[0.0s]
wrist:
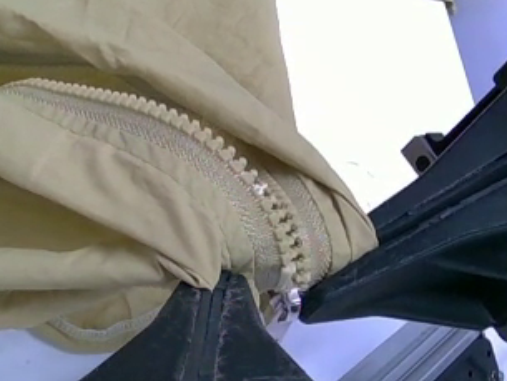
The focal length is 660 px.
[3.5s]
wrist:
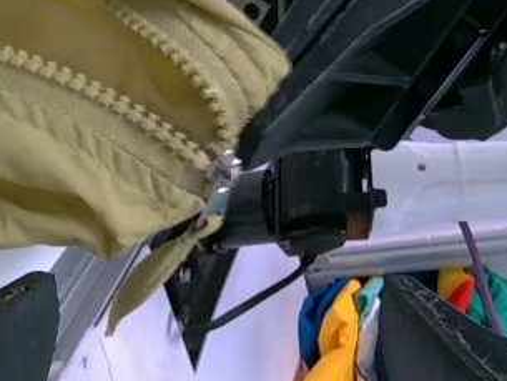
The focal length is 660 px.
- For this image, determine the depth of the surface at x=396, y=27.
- 0.203 m.
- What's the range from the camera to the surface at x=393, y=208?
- 0.482 m.
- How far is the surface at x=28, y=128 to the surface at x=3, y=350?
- 0.046 m.
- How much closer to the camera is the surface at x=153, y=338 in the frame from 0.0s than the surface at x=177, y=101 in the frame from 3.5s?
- 0.047 m.
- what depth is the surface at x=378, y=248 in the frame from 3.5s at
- 0.821 m.
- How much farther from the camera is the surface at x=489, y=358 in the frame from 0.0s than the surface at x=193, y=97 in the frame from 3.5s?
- 0.464 m.
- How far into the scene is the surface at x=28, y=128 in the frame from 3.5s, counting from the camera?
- 0.134 m.
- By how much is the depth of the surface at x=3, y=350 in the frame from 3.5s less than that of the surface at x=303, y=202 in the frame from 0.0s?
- 0.046 m.
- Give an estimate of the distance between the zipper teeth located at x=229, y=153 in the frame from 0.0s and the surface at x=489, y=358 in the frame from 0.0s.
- 0.537 m.
